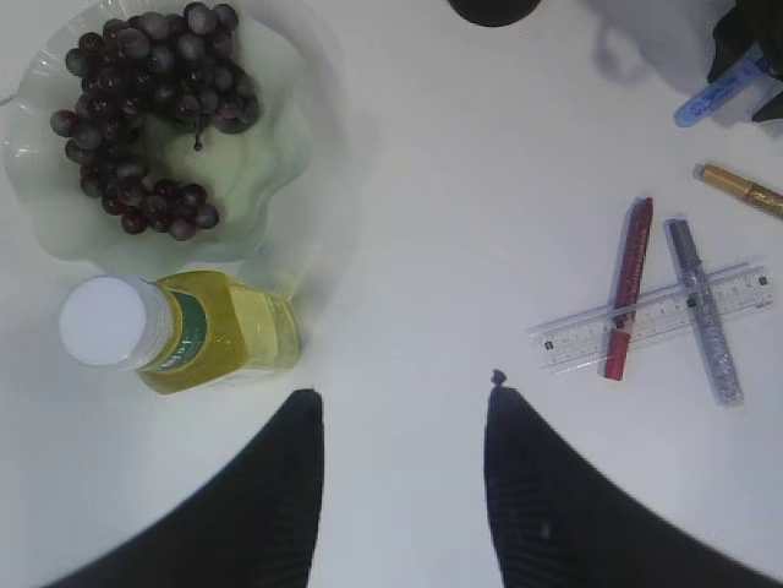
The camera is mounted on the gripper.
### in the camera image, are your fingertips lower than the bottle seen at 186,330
Yes.

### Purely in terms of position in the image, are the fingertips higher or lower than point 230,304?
The fingertips are lower in the image.

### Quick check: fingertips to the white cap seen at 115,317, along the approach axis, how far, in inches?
About 4.9 in along the axis.

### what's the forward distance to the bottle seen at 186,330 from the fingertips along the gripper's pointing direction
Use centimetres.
15.2 cm or so.

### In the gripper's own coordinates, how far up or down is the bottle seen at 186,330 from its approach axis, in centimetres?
It's 5.3 cm down.

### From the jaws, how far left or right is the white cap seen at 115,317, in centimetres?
That's 11.7 cm to the left.

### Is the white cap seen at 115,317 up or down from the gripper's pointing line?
You'd move down.

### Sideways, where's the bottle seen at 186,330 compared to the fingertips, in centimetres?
10.0 cm to the left, roughly.

